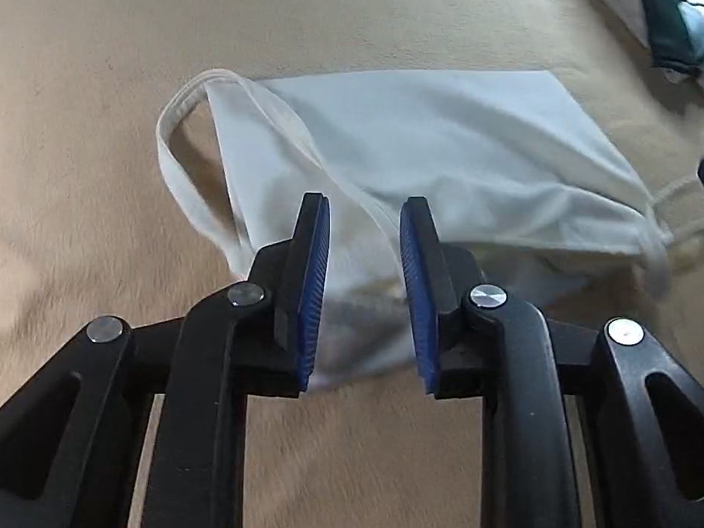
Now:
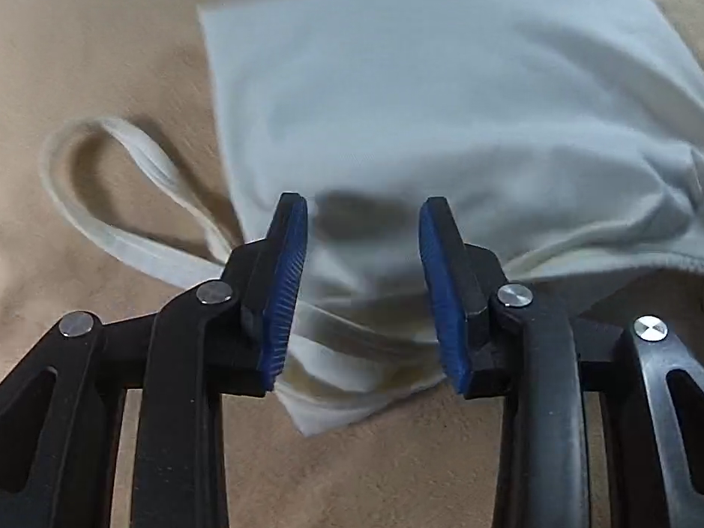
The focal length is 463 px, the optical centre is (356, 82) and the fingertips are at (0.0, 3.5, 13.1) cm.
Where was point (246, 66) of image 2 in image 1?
[243, 125]
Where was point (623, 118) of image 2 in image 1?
[541, 178]
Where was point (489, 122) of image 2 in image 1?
[429, 176]
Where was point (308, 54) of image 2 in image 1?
[286, 121]
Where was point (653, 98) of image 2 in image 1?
[567, 164]
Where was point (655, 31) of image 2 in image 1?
[570, 115]
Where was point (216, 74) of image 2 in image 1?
[218, 131]
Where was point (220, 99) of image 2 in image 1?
[222, 150]
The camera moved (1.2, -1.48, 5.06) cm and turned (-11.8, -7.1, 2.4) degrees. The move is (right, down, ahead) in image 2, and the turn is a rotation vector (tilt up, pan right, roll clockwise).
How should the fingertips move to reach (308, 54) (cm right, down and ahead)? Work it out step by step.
Same point in image 1: (286, 121)
Lens distortion: small
With the camera's turn undone = (286, 121) rotated by (11.8, 7.1, -2.4) degrees = (344, 27)
Parallax in x = 344 − 308 = 36 px
Pixels from centre = 344 − 356 = -12 px
Depth = (focal length × move right − pixels from centre × move ahead) / parallax = (463 × 1.2 − (-12) × 5.06) / 36 = (555.6 − (-60.72)) / 36 = 616.32 / 36 = 17.1 cm
Right of the camera = (x − centre x) × depth / focal length = (308 − 356) × 17.1 / 463 = -1.8 cm
Down from the camera = (y − centre y) × depth / focal length = (54 − 82) × 17.1 / 463 = -1.0 cm
Offset = (right, down, depth) − fingertips = (-1.8, -1.0, 17.1) − (0.0, 3.5, 13.1) = (-1.8, -4.5, 4.0) cm
Is that point where the fingertips would close? no
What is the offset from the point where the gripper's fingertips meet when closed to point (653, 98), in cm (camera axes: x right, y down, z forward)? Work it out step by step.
Same point in image 1: (567, 164)
Lens distortion: too large to triangulate
Depth by eye ≈ 18.3 cm
Right of the camera ≈ 13.8 cm
Down from the camera ≈ 0.8 cm
Offset = (right, down, depth) − fingertips = (13.8, 0.8, 18.3) − (0.0, 3.5, 13.1) = (13.8, -2.7, 5.2) cm
Is that point where the fingertips would close? no
